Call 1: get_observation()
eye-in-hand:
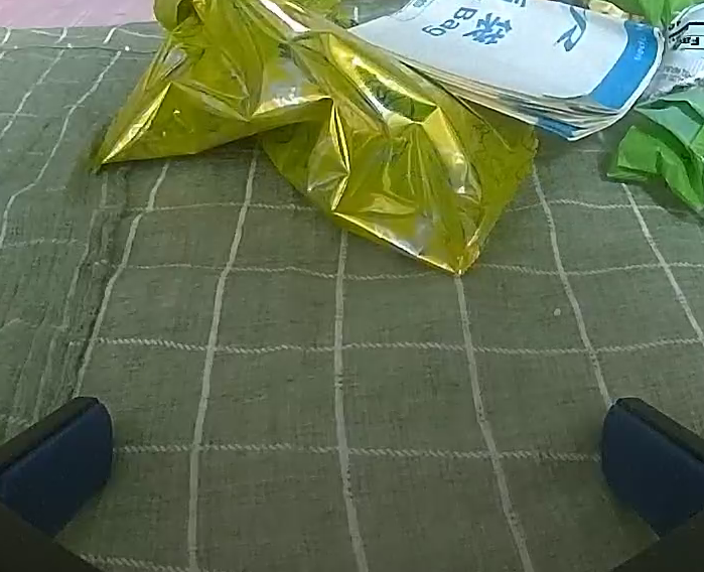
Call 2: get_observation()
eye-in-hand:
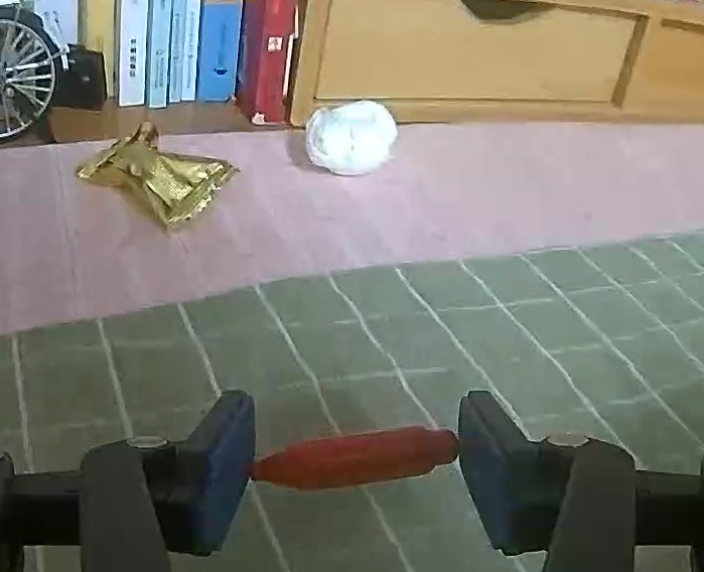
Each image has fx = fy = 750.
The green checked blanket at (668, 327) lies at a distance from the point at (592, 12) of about 0.254 meters.
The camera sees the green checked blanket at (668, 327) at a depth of 0.294 meters.
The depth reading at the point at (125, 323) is 0.245 meters.
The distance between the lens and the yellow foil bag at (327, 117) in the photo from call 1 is 0.208 meters.
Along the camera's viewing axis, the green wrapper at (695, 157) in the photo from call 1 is 0.204 meters out.
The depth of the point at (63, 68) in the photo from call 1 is 0.305 meters.
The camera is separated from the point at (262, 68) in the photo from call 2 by 0.387 meters.
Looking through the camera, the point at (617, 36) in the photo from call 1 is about 0.233 meters away.
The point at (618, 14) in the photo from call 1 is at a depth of 0.239 meters.
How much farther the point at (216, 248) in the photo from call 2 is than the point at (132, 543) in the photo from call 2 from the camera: 0.220 meters.
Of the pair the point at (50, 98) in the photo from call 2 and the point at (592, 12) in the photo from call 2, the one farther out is the point at (592, 12) in the photo from call 2.
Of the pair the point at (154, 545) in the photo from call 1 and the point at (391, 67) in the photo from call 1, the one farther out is the point at (391, 67) in the photo from call 1.
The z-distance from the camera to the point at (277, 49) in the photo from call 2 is 0.383 meters.
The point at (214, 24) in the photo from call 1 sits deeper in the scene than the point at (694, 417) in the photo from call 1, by 0.075 meters.
